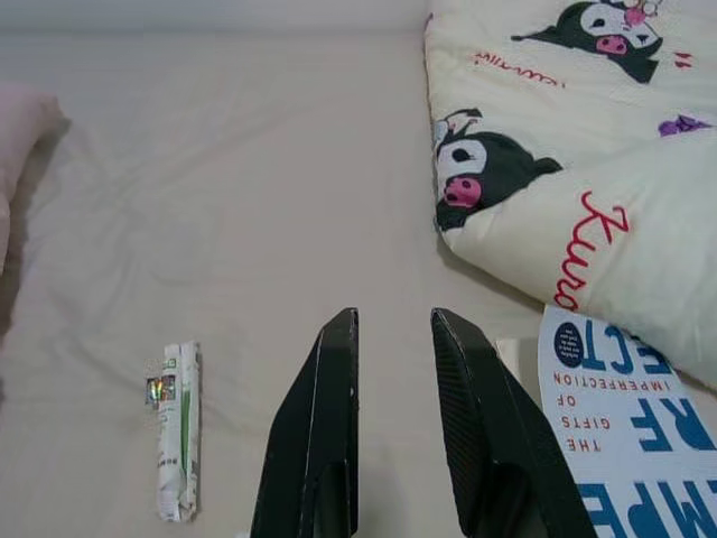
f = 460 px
The surface at (604, 42) is at a depth of 69.2 cm.
The surface at (618, 321) is at a depth of 38.7 cm.
The surface at (583, 93) is at a depth of 60.8 cm.
